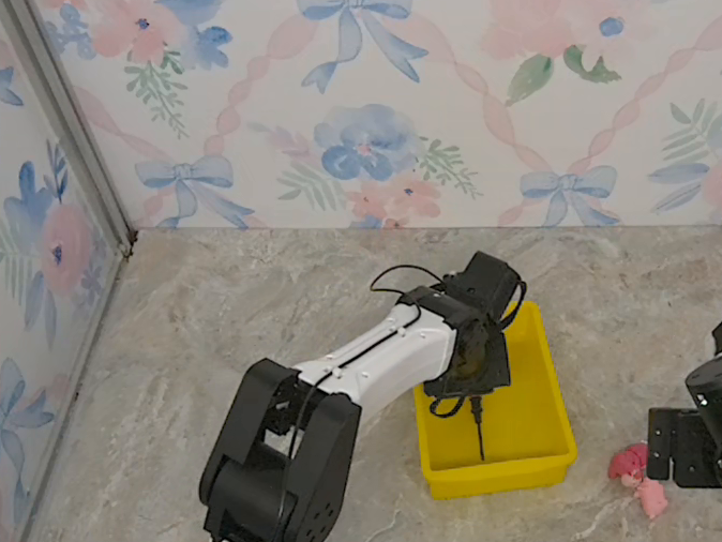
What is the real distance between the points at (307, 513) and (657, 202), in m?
0.835
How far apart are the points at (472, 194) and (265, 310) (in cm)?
35.3
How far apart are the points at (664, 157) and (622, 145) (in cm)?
6.9
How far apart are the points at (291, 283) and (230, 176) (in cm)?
18.6
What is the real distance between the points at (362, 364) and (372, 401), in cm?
3.2
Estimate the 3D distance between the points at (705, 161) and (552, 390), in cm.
44.3
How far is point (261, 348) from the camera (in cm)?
109.4
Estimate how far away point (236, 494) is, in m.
0.583
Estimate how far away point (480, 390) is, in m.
0.927
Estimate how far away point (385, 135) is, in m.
1.126
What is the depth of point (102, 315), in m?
1.193
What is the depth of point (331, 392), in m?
0.588
